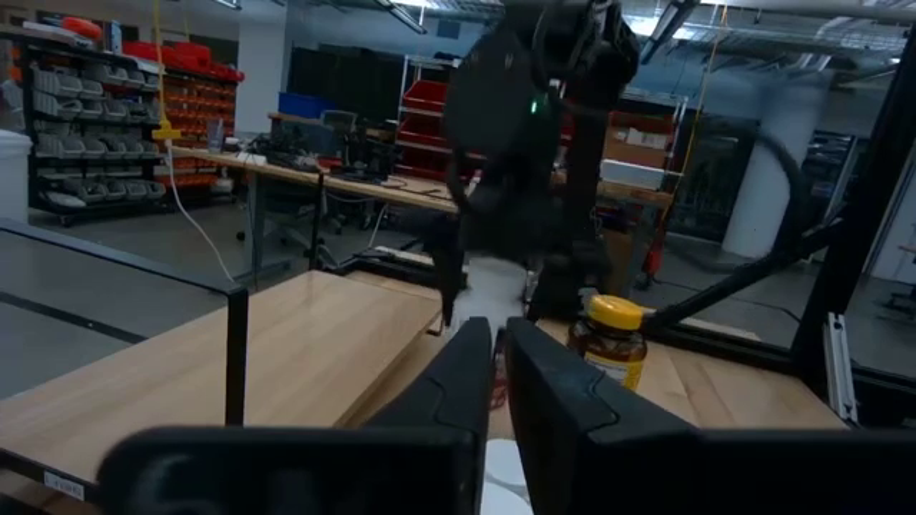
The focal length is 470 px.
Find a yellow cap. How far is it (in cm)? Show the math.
Position in the image: (616, 312)
Edges: (590, 304), (640, 320)
Size in pixels = √((640 − 590)² + (320 − 304)²) = 52 px
Actual size ≈ 4.5 cm
Distance = focal length × actual size ÷ size in pixels = 470 × 4.5 ÷ 52 = 40.7 cm
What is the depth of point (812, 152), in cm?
428.3
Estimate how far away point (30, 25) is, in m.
3.057
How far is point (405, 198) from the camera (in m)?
2.337
